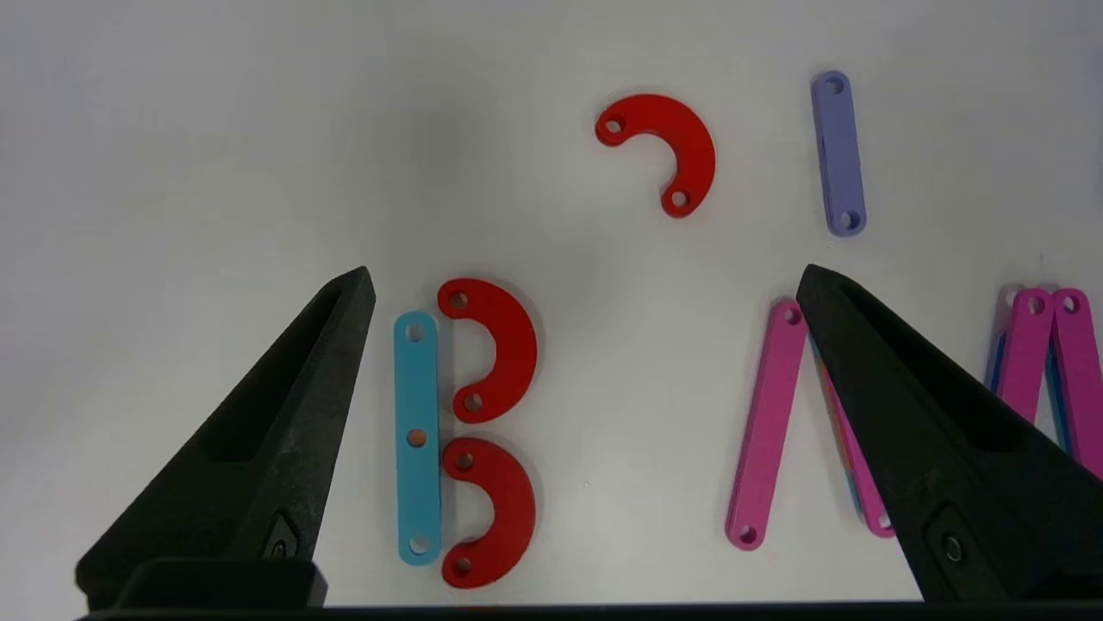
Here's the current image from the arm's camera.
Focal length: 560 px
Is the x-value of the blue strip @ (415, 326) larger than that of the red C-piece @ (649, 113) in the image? No
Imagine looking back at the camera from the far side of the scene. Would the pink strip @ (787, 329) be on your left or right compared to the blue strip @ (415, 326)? Left
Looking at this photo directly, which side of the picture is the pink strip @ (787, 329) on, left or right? Right
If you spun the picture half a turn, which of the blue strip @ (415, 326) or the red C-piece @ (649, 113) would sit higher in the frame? The blue strip
